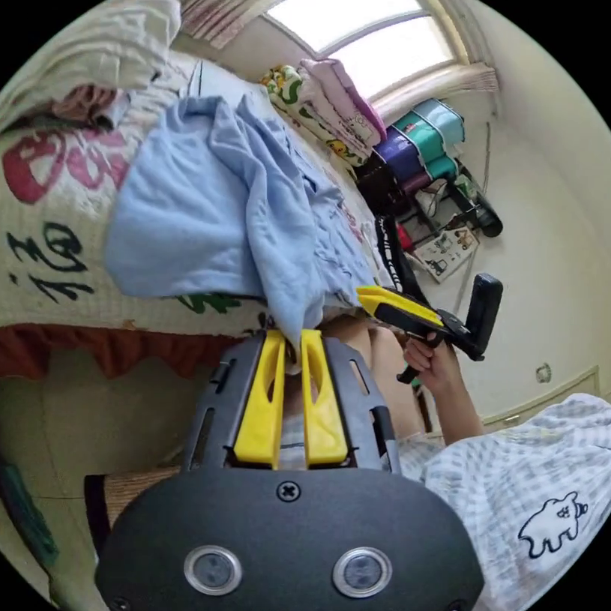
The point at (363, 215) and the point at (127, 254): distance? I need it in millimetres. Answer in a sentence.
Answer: A string stretched from the point at (363, 215) to the point at (127, 254) would measure 1142 millimetres.
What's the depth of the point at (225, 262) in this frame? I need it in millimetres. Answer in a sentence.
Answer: By my estimate, the point at (225, 262) is 195 millimetres from the camera.
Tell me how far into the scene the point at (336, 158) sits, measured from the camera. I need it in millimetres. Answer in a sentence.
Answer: The camera is separated from the point at (336, 158) by 1454 millimetres.
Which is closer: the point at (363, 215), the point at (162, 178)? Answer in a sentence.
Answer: Out of the point at (363, 215) and the point at (162, 178), closest to the camera is the point at (162, 178).
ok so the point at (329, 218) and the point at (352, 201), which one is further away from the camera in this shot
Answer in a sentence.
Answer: In terms of distance to the camera, between the point at (329, 218) and the point at (352, 201) the larger belongs to the point at (352, 201).
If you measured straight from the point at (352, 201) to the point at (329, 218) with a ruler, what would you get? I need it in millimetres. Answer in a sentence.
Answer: distance from the point at (352, 201) to the point at (329, 218) is roughly 672 millimetres
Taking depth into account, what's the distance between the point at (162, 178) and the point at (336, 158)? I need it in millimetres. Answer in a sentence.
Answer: The real-world distance between the point at (162, 178) and the point at (336, 158) is approximately 1692 millimetres.
